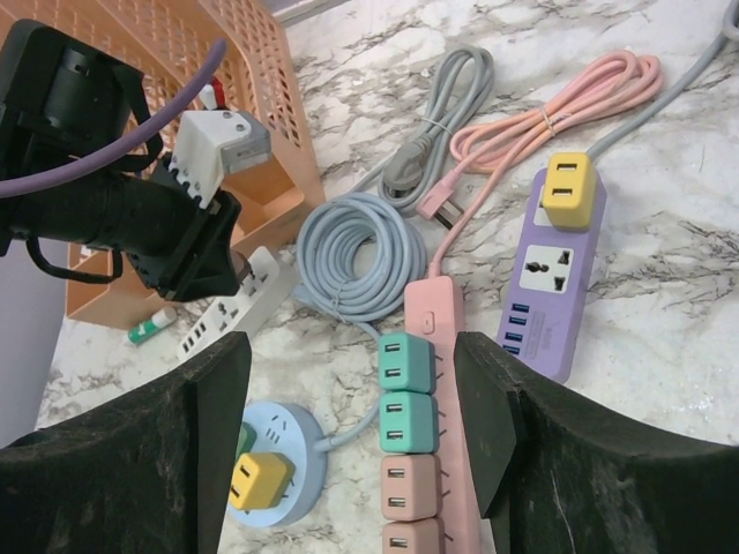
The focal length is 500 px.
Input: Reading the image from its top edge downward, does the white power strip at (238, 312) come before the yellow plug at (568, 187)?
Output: no
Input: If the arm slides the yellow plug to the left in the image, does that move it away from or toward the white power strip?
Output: toward
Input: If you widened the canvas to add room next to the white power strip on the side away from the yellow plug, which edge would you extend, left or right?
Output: left
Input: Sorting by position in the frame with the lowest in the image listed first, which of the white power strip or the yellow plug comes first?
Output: the white power strip
